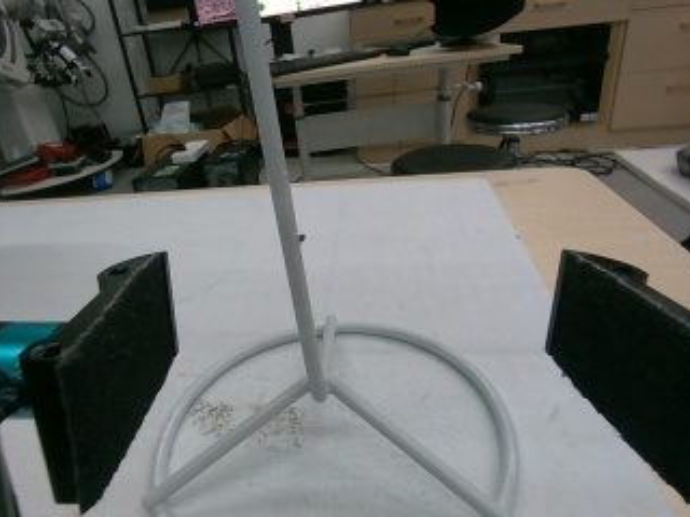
[request] For the pole at [281, 194] and the spot at [184, 50], whose distance to the camera is larger? Format: JSON
[reply] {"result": "spot at [184, 50]"}
[request] the depth at the spot at [583, 199]? In metres, please. Format: JSON
[reply] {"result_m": 0.42}
[request] What's the distance between the spot at [514, 95] and the pole at [281, 194]? In metres, please. Format: JSON
[reply] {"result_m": 2.78}
[request] closest to cam between the spot at [553, 190] and the spot at [514, 95]? Format: JSON
[reply] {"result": "spot at [553, 190]"}
[request] dist the spot at [553, 190] to the spot at [238, 250]? In metres, please. Format: JSON
[reply] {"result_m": 0.30}
[request] Please tell me whether the spot at [475, 72] or the spot at [238, 250] is farther from the camera. Format: JSON
[reply] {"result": "spot at [475, 72]"}
[request] Can you tell if the spot at [134, 42] is more than 7.1 m away from the camera? Format: JSON
[reply] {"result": false}
